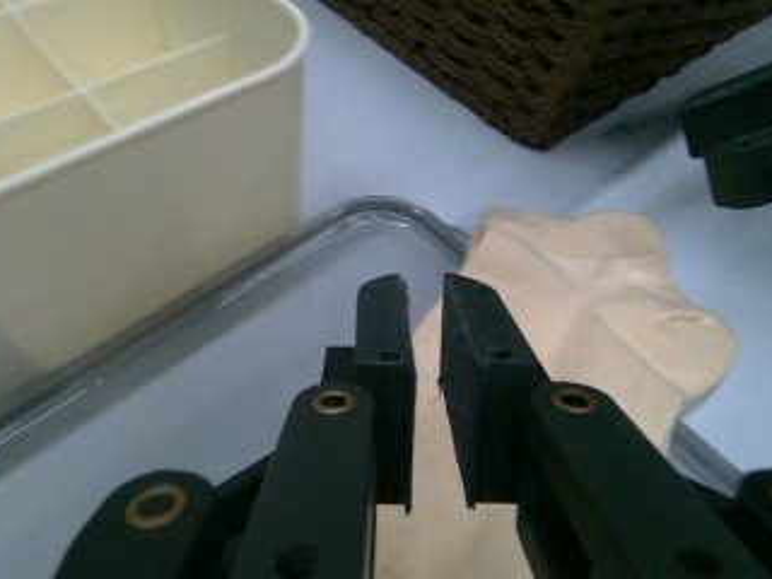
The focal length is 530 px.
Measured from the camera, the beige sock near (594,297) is 0.18 m away.
